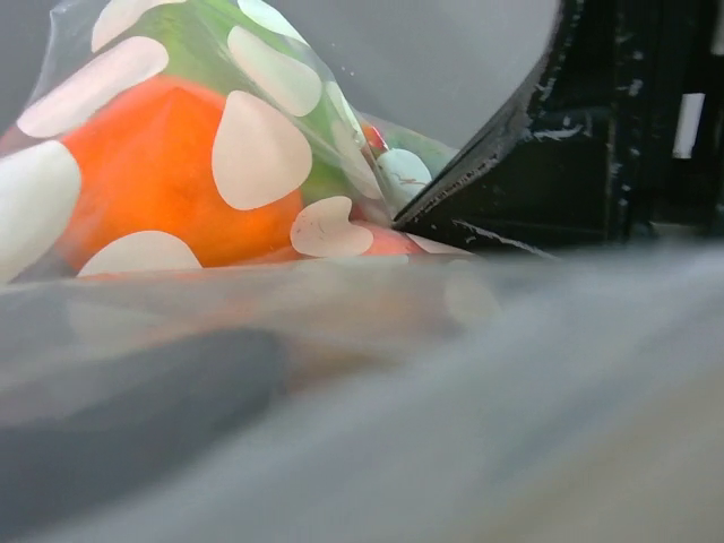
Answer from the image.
Q1. what is distance of pixel (x=493, y=147) to the camera
(Unit: inches) Tell me briefly.
A1. 4.3 in, roughly.

Q2. distance from camera to pixel (x=239, y=224) in inches? Tell me briefly.
A2. Looks like 4.8 in.

Q3. Could you estimate how far pixel (x=208, y=129) is from the camera in inches? Answer in a sentence.
A3. I'd say 4.5 in.

Q4. So how far away from us is pixel (x=594, y=206) in this picture in inches? Answer in a sentence.
A4. The depth is 3.8 in.

Q5. Looking at this photo, what's the depth of pixel (x=594, y=119) in inches? Tell me briefly.
A5. 3.2 in.

Q6. Along the viewing direction, how far away is pixel (x=253, y=191) in inches? Answer in a sentence.
A6. It's 4.8 in away.

Q7. Determine whether pixel (x=170, y=253) is positioned at a distance of less than 2 in from the camera. Return a boolean.
A7. false

